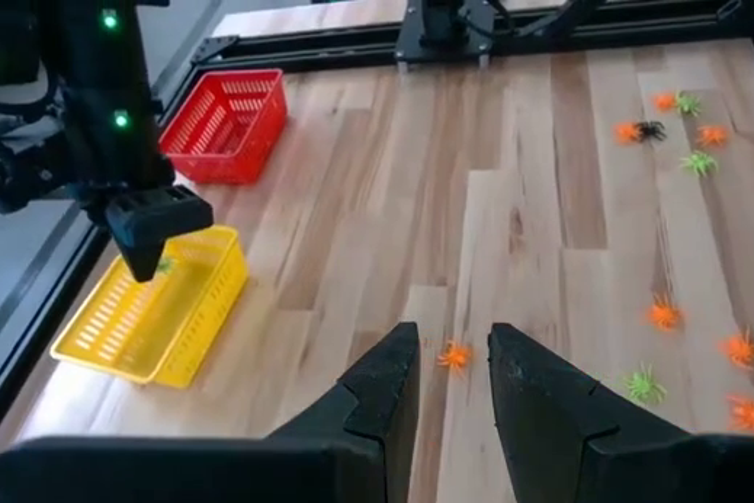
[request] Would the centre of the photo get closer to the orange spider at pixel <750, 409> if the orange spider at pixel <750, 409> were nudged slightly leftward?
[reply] Yes.
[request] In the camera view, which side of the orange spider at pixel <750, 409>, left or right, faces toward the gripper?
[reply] Left.
